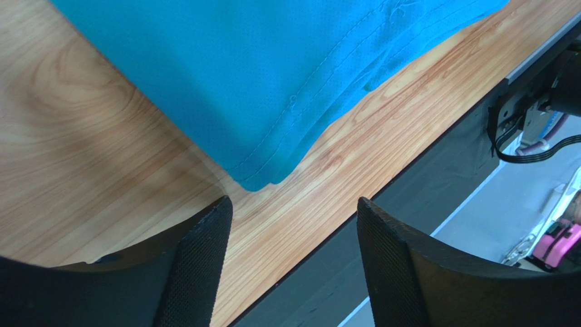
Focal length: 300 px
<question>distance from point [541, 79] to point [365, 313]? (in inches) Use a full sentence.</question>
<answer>Point [541, 79] and point [365, 313] are 11.3 inches apart.</answer>
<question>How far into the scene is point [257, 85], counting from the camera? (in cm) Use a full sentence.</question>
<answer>The distance from the camera to point [257, 85] is 12.4 centimetres.</answer>
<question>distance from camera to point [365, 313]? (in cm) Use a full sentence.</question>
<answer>Point [365, 313] has a depth from the camera of 31.3 centimetres.</answer>
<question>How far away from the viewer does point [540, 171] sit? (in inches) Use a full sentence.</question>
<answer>Relative to the camera, point [540, 171] sits at a depth of 17.7 inches.</answer>
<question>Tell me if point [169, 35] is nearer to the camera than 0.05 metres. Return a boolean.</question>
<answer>False</answer>
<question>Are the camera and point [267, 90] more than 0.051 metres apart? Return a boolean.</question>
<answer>True</answer>
